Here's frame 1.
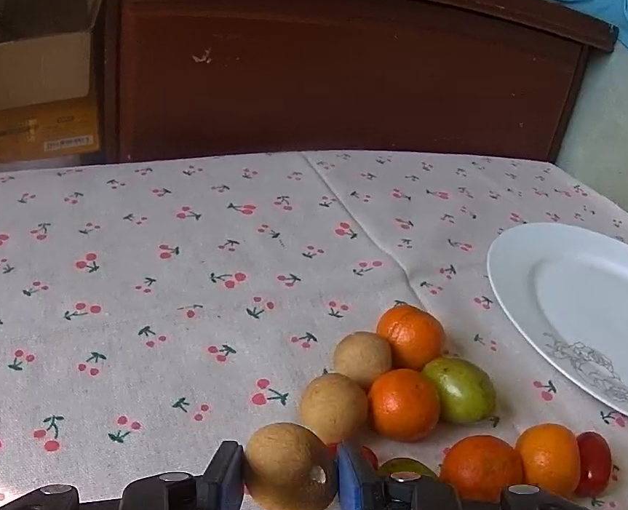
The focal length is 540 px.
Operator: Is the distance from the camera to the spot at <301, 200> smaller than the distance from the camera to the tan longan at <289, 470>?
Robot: no
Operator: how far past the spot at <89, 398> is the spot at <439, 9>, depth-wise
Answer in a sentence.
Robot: The depth gap between the spot at <89, 398> and the farther spot at <439, 9> is 215 millimetres.
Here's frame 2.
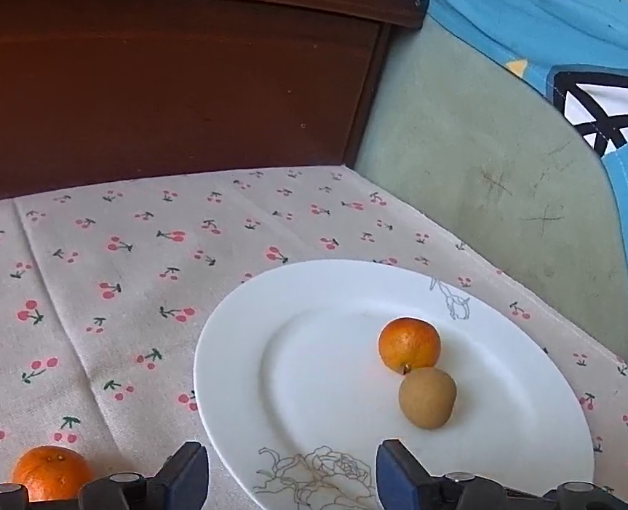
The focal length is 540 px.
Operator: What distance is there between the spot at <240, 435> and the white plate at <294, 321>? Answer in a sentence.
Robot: The real-world distance between the spot at <240, 435> and the white plate at <294, 321> is approximately 86 millimetres.
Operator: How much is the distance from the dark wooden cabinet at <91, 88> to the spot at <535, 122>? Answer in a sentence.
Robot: The real-world distance between the dark wooden cabinet at <91, 88> and the spot at <535, 122> is approximately 303 millimetres.
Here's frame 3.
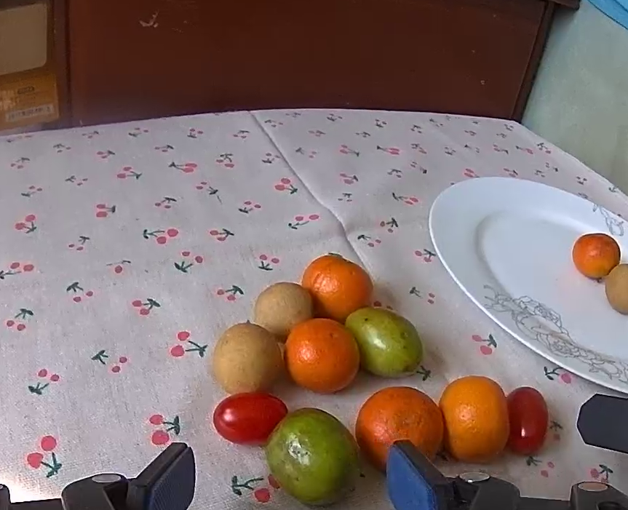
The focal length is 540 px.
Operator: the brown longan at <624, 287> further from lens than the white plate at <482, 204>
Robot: no
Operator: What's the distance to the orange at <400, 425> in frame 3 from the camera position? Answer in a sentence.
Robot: The camera sees the orange at <400, 425> in frame 3 at a depth of 177 millimetres.
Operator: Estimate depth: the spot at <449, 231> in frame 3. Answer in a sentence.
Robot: The spot at <449, 231> in frame 3 sits 304 millimetres from the camera.
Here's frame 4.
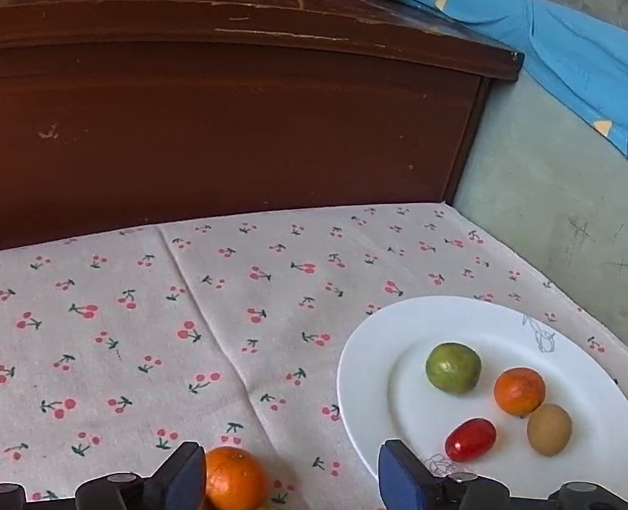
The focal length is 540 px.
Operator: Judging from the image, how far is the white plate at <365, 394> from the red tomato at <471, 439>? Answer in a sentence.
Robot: The 3D distance between the white plate at <365, 394> and the red tomato at <471, 439> comes to 62 millimetres.
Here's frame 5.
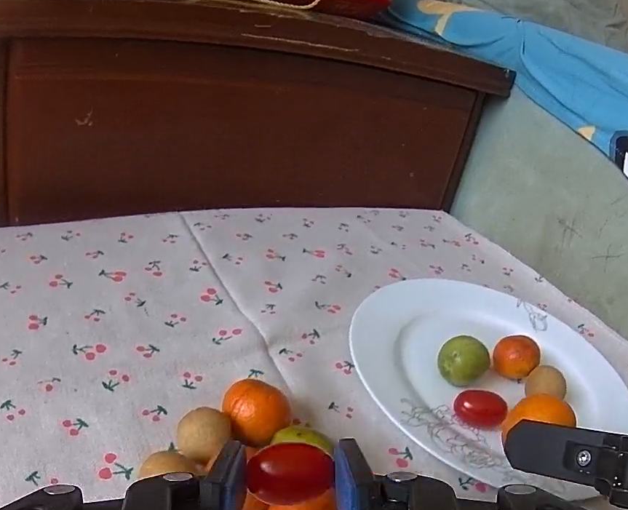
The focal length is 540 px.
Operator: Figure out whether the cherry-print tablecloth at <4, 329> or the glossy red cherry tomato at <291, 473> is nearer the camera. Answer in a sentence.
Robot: In the comparison between the glossy red cherry tomato at <291, 473> and the cherry-print tablecloth at <4, 329>, the closer to the camera is the glossy red cherry tomato.
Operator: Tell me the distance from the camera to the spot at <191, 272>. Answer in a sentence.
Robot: The distance between the lens and the spot at <191, 272> is 359 millimetres.
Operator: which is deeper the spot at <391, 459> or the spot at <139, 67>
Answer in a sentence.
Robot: In this photo, of the spot at <391, 459> and the spot at <139, 67>, the more distant one is the spot at <139, 67>.
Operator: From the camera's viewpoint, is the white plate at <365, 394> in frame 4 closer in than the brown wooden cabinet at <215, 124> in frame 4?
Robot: yes
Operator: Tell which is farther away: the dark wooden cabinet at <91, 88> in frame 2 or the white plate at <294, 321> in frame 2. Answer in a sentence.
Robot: Comparing the dark wooden cabinet at <91, 88> in frame 2 with the white plate at <294, 321> in frame 2, the object at greater depth is the dark wooden cabinet.
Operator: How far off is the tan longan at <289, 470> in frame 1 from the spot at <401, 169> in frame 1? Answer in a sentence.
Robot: The tan longan at <289, 470> in frame 1 lies at a distance from the spot at <401, 169> in frame 1 of about 335 millimetres.
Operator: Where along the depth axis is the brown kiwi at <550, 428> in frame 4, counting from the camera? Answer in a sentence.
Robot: The distance between the lens and the brown kiwi at <550, 428> in frame 4 is 268 millimetres.
